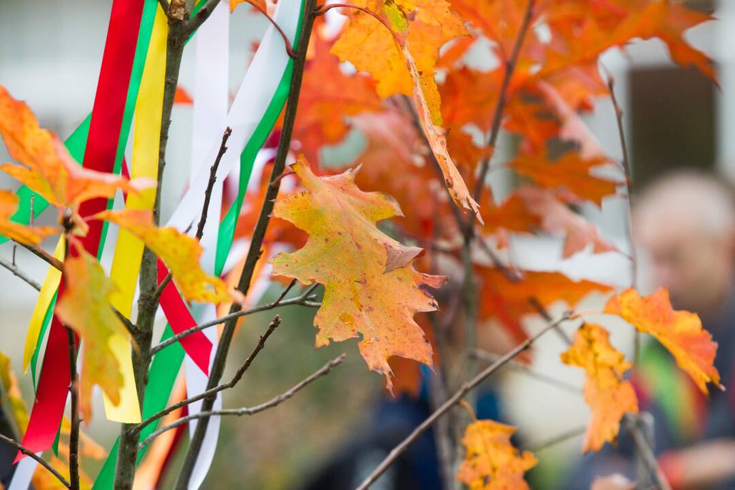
<question>The yellow ribbon seen at (x=143, y=200) and the tree branch seen at (x=629, y=201): which one is nearer to the camera?</question>
<answer>the yellow ribbon</answer>
<question>Can you tell if the spot at (x=518, y=29) is closer to the camera than the red ribbon seen at (x=183, y=322)? Yes or no?</question>
<answer>no</answer>
<question>What depth does the camera see the forked branch seen at (x=221, y=386) at, in m?</question>
<answer>0.724 m</answer>
<question>The thin bare twig seen at (x=255, y=239) closer than the spot at (x=478, y=93)? Yes or no?</question>
<answer>yes</answer>
<question>0.3 m: is the orange oak leaf seen at (x=356, y=269) farther than that from the camera? Yes or no?</question>
<answer>yes</answer>
<question>Of the spot at (x=421, y=197) and the spot at (x=390, y=344), which one is farther from the camera?</question>
<answer>the spot at (x=421, y=197)</answer>
<question>The spot at (x=421, y=197) is how far from the tree branch seen at (x=629, y=201), in m?</question>
<answer>0.289 m</answer>
<question>Between the red ribbon seen at (x=183, y=322) and the yellow ribbon seen at (x=143, y=200), what's the distance, in m?</question>
<answer>0.113 m</answer>
